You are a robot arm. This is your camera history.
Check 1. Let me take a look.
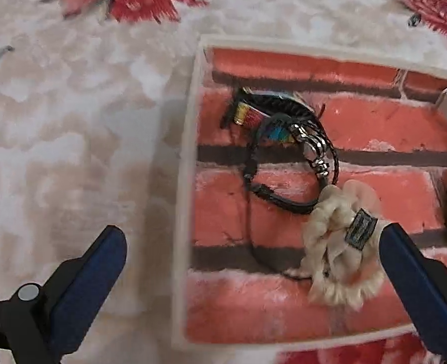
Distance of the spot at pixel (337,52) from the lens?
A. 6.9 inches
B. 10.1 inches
B. 10.1 inches
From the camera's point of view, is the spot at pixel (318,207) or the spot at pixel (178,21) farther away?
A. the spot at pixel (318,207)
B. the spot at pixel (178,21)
B. the spot at pixel (178,21)
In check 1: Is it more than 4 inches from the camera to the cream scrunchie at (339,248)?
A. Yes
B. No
A. Yes
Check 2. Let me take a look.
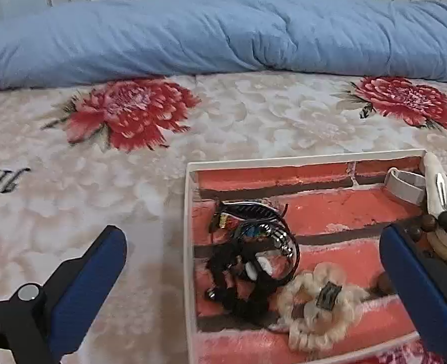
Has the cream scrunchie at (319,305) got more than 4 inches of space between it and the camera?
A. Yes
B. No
A. Yes
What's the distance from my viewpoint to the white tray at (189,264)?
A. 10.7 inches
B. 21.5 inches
A. 10.7 inches
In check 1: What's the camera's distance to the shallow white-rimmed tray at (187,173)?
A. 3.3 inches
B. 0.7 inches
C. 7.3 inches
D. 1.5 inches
C. 7.3 inches
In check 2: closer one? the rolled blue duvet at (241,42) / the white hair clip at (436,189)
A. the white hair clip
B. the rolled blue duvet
A. the white hair clip
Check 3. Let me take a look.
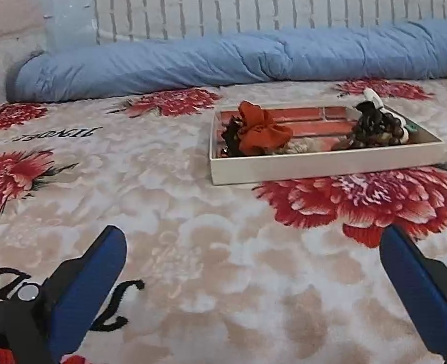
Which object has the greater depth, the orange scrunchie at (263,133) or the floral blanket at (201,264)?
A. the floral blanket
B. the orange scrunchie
B. the orange scrunchie
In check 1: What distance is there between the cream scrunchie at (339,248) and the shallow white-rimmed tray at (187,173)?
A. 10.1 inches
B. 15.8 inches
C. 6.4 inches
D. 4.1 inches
D. 4.1 inches
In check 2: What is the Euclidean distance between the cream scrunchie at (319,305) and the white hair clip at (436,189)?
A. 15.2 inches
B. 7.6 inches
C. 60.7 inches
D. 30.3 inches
B. 7.6 inches
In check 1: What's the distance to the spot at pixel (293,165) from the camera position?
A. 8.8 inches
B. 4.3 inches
A. 8.8 inches
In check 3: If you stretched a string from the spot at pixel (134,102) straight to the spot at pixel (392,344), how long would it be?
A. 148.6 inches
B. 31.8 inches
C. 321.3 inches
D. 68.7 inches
B. 31.8 inches
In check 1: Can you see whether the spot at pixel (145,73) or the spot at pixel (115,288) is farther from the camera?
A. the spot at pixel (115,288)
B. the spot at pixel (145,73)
B. the spot at pixel (145,73)
